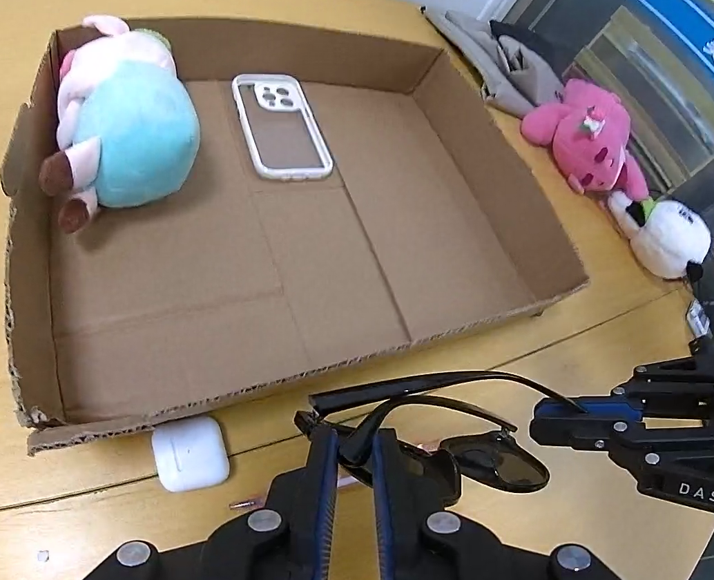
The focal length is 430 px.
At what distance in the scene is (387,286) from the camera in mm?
348

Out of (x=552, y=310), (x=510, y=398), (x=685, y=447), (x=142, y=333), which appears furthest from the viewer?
(x=552, y=310)

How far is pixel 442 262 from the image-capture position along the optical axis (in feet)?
1.273

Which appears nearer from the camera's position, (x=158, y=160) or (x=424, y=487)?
(x=424, y=487)

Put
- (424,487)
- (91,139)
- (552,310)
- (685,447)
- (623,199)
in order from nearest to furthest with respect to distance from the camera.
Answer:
(424,487), (685,447), (91,139), (552,310), (623,199)

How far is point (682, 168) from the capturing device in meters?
0.674

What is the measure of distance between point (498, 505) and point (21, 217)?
39.3 cm

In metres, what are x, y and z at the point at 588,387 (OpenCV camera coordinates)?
(0.252, 0.101, 0.402)

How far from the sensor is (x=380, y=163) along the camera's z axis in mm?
423

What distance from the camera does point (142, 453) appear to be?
0.220m

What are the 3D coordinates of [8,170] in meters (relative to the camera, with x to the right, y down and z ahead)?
(-0.199, -0.074, 0.176)

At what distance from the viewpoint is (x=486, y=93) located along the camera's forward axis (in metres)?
0.633

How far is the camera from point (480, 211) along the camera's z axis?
0.455 m

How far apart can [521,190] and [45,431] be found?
44.3cm

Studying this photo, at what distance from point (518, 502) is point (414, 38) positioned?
2.403 ft

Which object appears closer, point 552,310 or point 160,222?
point 160,222

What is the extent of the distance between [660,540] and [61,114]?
0.717m

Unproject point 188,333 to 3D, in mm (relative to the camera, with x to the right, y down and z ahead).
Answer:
(-111, 27, 264)

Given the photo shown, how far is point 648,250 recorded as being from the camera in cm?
55.5

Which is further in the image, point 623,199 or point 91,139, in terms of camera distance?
point 623,199

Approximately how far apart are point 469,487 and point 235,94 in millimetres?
420

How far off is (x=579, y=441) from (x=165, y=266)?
28.1 centimetres

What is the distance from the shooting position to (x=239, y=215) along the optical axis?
0.324 metres
